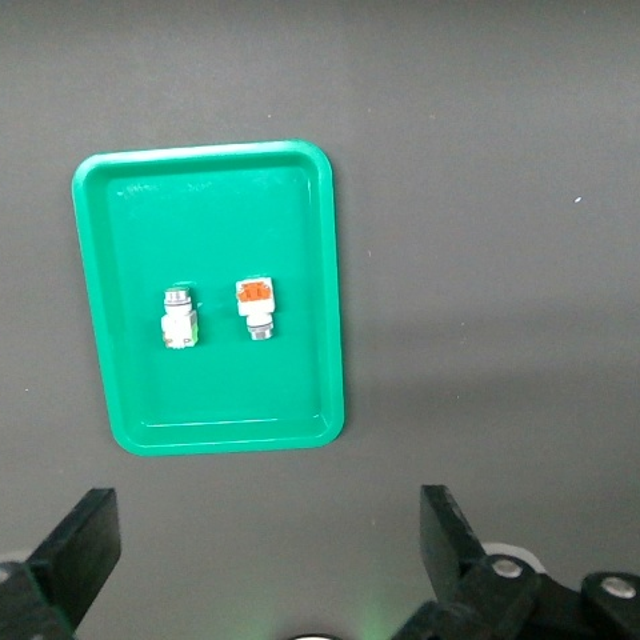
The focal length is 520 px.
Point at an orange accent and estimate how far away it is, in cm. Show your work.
Position in the image: (254, 292)
Edges: (237, 294), (270, 289)
Size in pixels = sqrt((270 - 237)^2 + (294 - 289)^2) = 33 px
True size ≈ 3.5 cm
Distance = focal length * true size / size in pixels = 520 * 3.5 / 33 = 55.2 cm
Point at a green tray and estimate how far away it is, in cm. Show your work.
Position in the image: (203, 219)
Edges: (200, 146), (221, 451)
Size in pixels = sqrt((221 - 200)^2 + (451 - 146)^2) = 306 px
True size ≈ 33.1 cm
Distance = focal length * true size / size in pixels = 520 * 33.1 / 306 = 56.2 cm
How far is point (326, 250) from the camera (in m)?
0.53
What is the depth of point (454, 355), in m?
0.59
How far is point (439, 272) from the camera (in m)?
0.57
